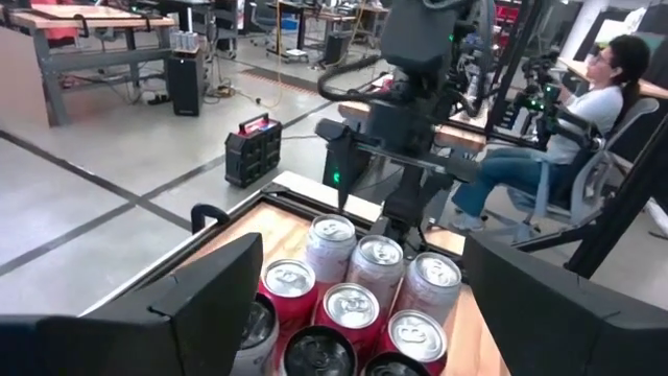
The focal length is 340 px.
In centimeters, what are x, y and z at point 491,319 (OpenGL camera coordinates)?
(4.2, -3.5, -9.1)

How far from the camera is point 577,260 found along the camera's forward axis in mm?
640

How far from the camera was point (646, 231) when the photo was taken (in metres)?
2.881

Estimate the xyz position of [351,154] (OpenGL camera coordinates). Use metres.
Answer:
(0.017, 0.042, -0.385)

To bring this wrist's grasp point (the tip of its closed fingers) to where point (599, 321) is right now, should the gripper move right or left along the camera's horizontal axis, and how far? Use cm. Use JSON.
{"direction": "right", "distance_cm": 3.6}

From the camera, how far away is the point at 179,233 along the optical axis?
2.012m

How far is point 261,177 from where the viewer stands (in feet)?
8.855

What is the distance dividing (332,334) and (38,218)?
2405 mm

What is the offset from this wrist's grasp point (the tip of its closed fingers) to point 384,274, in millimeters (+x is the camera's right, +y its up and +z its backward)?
(46, -77, -281)

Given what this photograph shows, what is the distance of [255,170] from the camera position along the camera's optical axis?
8.503 feet

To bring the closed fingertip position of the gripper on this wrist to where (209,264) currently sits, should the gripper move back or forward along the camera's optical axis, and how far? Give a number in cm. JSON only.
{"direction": "back", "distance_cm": 3.0}

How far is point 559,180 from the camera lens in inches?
68.08

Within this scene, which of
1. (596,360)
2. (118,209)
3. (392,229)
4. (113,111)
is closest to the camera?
(596,360)

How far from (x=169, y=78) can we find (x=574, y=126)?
346.9cm

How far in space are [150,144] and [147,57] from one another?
1127 millimetres

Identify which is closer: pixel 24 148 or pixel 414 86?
pixel 414 86

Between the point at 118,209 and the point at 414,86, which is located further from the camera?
the point at 118,209

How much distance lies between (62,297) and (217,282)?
196.3 cm

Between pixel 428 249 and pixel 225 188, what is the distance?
1991 mm

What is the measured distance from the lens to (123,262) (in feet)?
5.771

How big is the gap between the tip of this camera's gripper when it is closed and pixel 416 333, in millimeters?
241

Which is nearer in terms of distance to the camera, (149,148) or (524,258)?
(524,258)

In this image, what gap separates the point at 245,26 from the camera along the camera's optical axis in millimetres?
6081

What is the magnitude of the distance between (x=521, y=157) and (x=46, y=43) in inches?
141.44

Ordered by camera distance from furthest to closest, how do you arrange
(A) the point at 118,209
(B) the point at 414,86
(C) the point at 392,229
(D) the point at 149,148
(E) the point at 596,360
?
(D) the point at 149,148, (A) the point at 118,209, (C) the point at 392,229, (B) the point at 414,86, (E) the point at 596,360

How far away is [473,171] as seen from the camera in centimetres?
34.0

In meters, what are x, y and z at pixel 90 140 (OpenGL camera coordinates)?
(-2.062, 0.422, -2.806)
